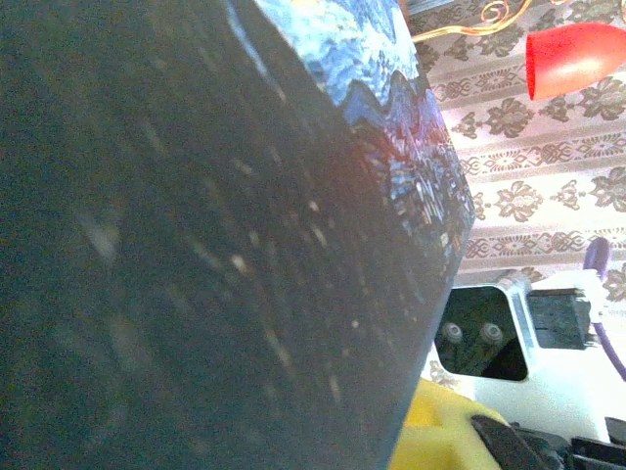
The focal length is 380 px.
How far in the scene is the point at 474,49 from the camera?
67.7cm

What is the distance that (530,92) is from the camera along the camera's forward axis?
20.13 inches

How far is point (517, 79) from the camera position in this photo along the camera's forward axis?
0.64m

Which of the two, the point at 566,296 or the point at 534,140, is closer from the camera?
the point at 566,296

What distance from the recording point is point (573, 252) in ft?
1.96

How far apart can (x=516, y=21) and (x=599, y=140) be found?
249mm

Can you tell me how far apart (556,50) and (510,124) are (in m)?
0.20

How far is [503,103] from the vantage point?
0.65 m

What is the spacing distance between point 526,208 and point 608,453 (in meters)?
0.59

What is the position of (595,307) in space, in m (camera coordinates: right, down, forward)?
(0.109, 0.028, 0.145)

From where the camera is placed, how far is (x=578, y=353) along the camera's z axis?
143 millimetres

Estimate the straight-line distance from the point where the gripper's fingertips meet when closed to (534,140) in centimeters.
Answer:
68.0

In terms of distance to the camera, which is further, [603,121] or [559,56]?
[603,121]

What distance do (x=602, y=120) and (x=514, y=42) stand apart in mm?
194

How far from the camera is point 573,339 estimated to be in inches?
5.63

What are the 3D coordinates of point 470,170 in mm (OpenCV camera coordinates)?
(282, -113, 671)

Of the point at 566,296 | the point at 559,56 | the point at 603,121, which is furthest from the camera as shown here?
the point at 603,121

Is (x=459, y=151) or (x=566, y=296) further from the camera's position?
(x=459, y=151)

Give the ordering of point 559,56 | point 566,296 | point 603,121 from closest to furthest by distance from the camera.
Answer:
point 566,296 → point 559,56 → point 603,121

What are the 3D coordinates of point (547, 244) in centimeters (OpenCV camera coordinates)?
(38.2, 1.5, 61.4)

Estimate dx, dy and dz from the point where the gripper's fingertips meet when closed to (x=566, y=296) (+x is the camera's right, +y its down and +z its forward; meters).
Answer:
(0.094, -0.012, 0.049)

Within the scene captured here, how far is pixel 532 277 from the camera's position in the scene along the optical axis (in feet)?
2.03

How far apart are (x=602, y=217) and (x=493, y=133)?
0.698 feet

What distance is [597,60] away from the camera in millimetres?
444

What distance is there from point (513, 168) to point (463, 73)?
194 millimetres
